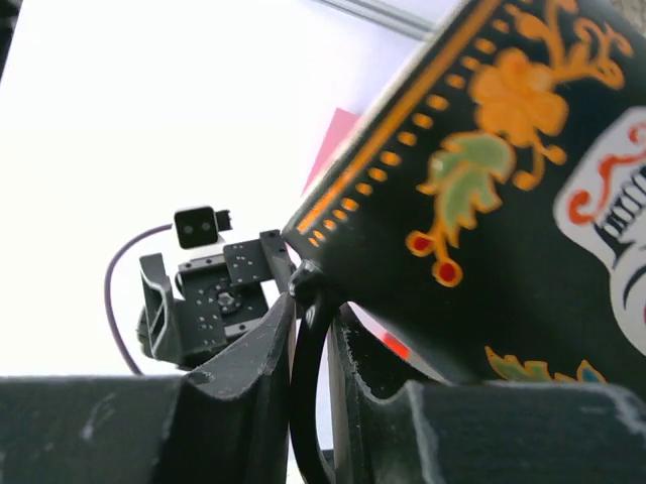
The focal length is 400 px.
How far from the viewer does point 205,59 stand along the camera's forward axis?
774 millimetres

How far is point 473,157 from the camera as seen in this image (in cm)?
9.7

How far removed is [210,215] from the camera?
41.5 centimetres

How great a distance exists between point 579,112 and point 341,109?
705mm

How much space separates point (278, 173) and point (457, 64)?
72.9cm

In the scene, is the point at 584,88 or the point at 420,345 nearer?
the point at 584,88

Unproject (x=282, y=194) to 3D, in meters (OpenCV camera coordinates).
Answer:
(-0.083, -0.105, 0.810)

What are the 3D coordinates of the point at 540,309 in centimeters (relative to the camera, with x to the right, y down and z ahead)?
(5.7, 1.7, 10.3)

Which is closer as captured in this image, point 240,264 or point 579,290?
point 579,290

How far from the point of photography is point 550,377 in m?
0.107

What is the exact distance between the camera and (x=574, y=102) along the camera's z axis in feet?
0.300

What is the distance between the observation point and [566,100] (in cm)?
9.2

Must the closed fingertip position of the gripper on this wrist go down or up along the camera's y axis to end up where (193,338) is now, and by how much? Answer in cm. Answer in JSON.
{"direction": "down", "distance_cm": 6.0}

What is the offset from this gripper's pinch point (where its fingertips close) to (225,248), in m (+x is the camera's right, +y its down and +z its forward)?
(-0.094, -0.017, 0.249)

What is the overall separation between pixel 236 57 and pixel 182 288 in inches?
22.66

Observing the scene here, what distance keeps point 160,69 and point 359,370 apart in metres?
0.853

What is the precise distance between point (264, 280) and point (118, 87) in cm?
62.7

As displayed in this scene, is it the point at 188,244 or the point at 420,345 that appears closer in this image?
the point at 420,345

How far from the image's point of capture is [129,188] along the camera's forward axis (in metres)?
0.793

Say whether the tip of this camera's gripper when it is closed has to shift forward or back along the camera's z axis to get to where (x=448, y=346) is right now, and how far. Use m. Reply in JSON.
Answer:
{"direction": "back", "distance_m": 0.036}

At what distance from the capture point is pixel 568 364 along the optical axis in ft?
0.342

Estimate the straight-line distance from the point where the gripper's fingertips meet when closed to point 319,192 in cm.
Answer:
5.3

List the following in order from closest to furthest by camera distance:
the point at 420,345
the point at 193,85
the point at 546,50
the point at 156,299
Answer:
the point at 546,50 < the point at 420,345 < the point at 156,299 < the point at 193,85

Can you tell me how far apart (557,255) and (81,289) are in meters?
0.908

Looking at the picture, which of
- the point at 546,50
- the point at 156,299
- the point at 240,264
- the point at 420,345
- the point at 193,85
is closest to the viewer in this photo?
the point at 546,50

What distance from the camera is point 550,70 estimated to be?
9.1 cm

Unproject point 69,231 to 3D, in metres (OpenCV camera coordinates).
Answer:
(-0.515, -0.028, 0.796)
